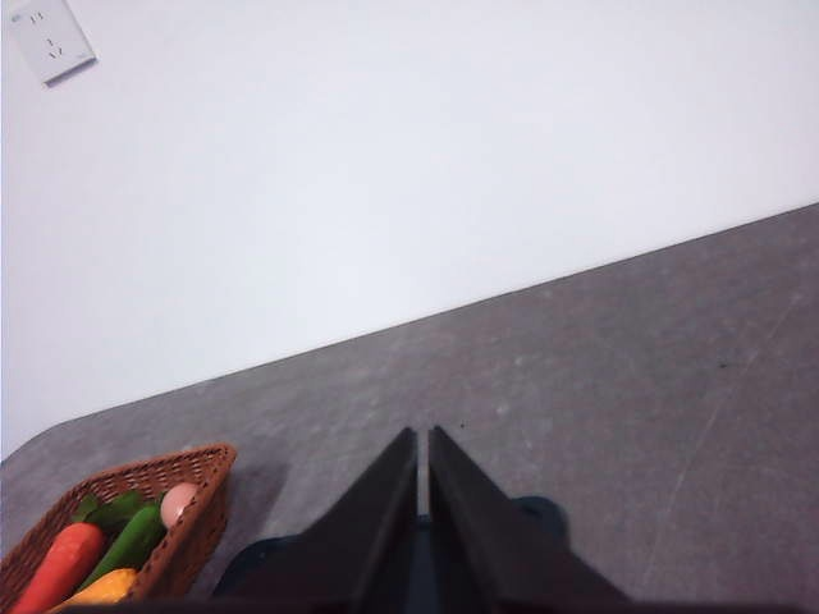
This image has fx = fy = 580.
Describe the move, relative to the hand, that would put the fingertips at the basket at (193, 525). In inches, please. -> left: 7.0 / down: 9.9 / forward: 10.1
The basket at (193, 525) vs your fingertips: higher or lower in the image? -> lower
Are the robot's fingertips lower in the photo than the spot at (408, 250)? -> yes
